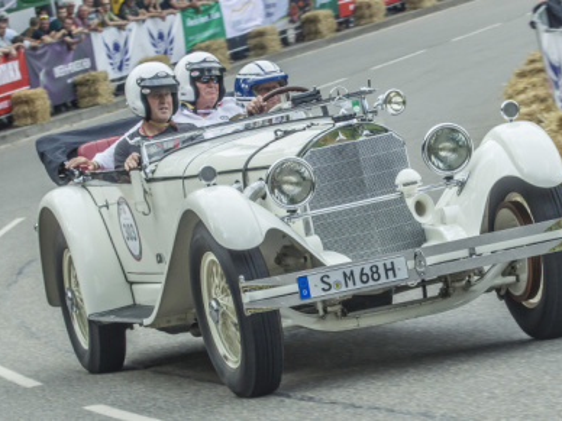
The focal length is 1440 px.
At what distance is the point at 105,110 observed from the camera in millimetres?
26472

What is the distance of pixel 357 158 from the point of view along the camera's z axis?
293 inches

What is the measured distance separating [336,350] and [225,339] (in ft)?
4.38

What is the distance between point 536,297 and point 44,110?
61.6 feet

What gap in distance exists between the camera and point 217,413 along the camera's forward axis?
22.6ft

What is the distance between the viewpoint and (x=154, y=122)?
8.96m

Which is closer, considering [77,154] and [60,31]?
[77,154]

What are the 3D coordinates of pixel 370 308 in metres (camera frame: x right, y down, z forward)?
(0.45, 0.50, 7.32)

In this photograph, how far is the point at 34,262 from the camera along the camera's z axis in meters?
13.9

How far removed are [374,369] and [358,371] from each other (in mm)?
104

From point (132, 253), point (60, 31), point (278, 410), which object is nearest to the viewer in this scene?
point (278, 410)

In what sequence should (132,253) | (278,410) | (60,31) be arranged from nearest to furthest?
1. (278,410)
2. (132,253)
3. (60,31)

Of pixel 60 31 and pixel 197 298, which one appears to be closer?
pixel 197 298

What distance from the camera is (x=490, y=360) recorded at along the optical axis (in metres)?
7.08

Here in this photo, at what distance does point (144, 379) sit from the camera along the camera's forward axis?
8.55m

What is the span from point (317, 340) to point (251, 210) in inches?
89.1

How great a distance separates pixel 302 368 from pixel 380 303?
2.20ft

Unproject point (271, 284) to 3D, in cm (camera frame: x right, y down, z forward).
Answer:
(-4, 34, 665)

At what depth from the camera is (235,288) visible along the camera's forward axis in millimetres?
6738

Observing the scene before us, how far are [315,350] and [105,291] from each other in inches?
52.1

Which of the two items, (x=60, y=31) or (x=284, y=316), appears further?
(x=60, y=31)

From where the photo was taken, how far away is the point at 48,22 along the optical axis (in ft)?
86.2

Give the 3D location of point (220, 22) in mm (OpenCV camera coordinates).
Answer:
(-1265, -3969, 30440)
